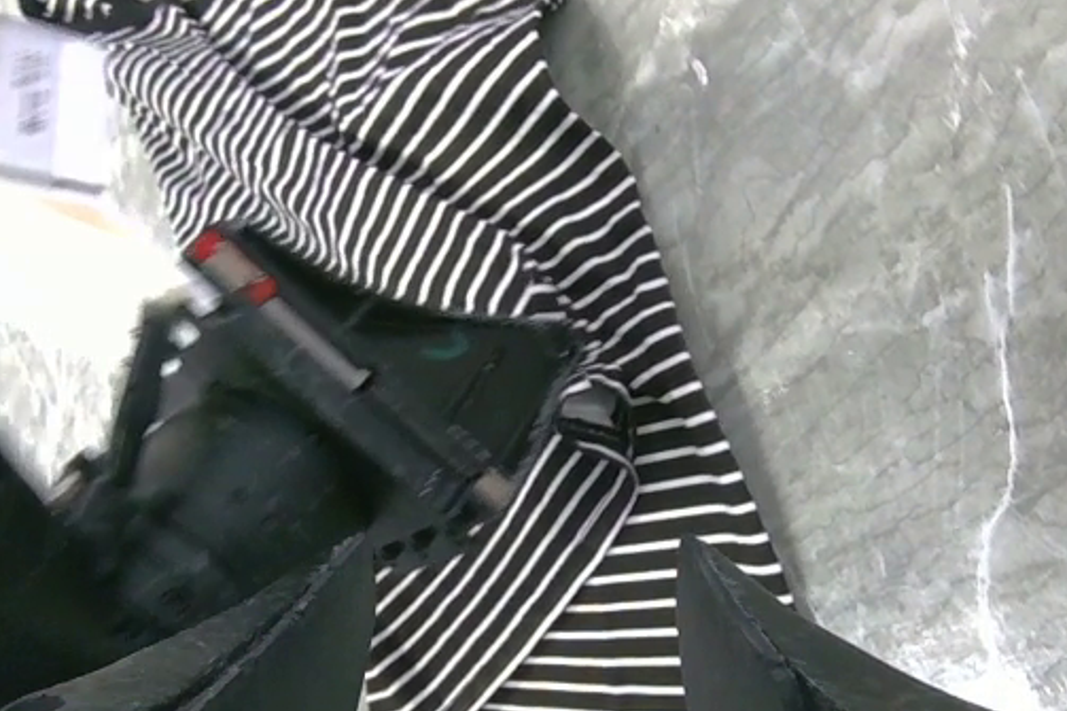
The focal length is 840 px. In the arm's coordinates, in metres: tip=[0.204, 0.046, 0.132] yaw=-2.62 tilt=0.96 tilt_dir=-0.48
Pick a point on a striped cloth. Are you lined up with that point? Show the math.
Striped cloth: at (353, 102)
Going straight down, the gripper lands at: (802, 477)
Error right in the picture ≈ -0.198 m
Error up in the picture ≈ 0.143 m
Picture right, in the arm's axes = (cos(yaw), sin(yaw)) = (cos(-2.62), sin(-2.62)) = (-0.867, -0.498)
Picture up, in the arm's axes = (-sin(yaw), cos(yaw)) = (0.498, -0.867)
Move = error right × picture right + error up × picture up = -0.198 × (-0.867, -0.498) + 0.143 × (0.498, -0.867) = (0.243, -0.025) m
Target = tip + move = (0.204, 0.046) + (0.243, -0.025) = (0.447, 0.021) m
Length of the move = √(0.243² + (-0.025)²) = 0.244 m
Lined up (within 0.02 m)? 0.244 ≥ 0.02, so no
